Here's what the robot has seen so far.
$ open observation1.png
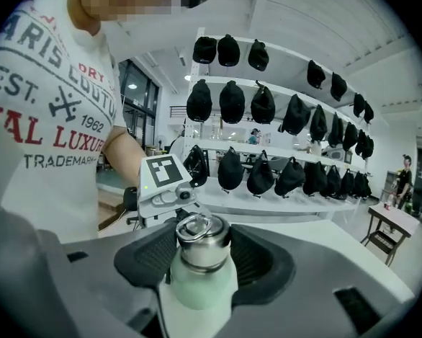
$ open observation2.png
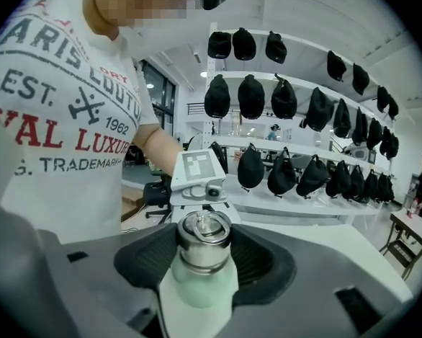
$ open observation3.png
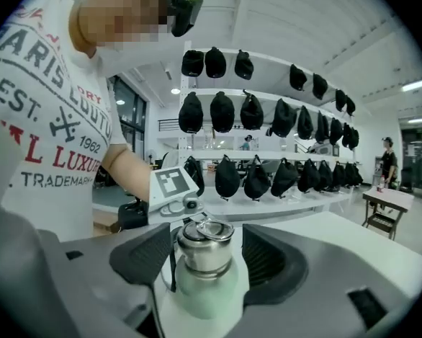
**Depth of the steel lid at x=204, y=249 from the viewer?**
72 mm

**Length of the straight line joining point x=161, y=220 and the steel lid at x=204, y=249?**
107 mm

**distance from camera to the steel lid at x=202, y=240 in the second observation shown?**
77 mm

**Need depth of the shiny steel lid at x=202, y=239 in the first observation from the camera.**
91 mm

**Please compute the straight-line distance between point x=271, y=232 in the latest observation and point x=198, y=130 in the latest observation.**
649 mm

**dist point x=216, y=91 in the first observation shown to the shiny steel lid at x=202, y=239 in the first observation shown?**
826 mm

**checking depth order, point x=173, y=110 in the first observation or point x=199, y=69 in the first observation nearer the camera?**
Point x=199, y=69 in the first observation

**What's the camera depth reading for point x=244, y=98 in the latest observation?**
650 mm

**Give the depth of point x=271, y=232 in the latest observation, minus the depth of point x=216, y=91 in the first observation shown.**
-580 mm

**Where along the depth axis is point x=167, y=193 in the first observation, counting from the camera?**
161 mm

